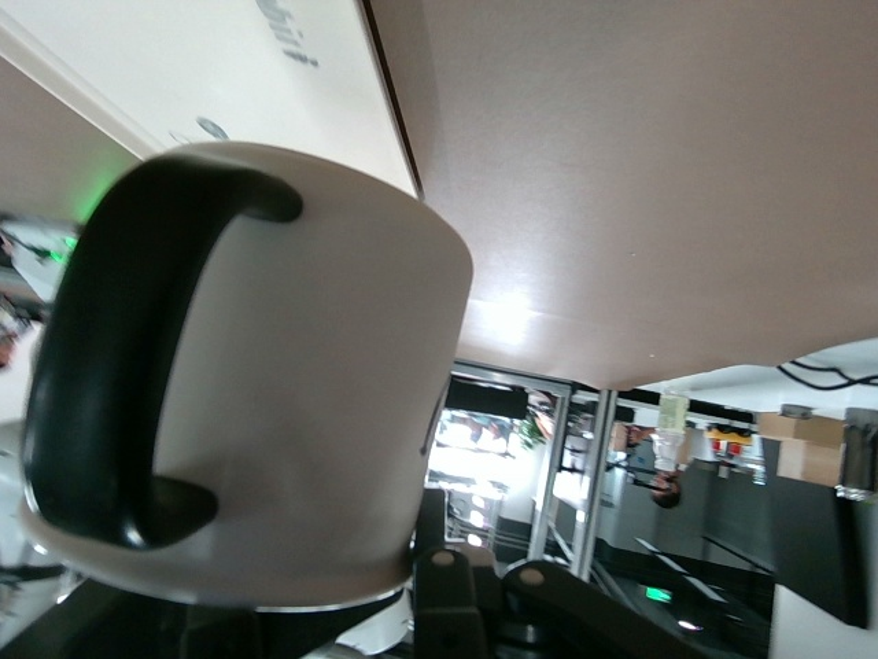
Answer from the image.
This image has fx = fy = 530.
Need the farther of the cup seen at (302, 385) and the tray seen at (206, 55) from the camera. The tray.
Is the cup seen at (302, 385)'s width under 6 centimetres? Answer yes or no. No.
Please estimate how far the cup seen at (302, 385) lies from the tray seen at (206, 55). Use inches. Approx. 10 inches.
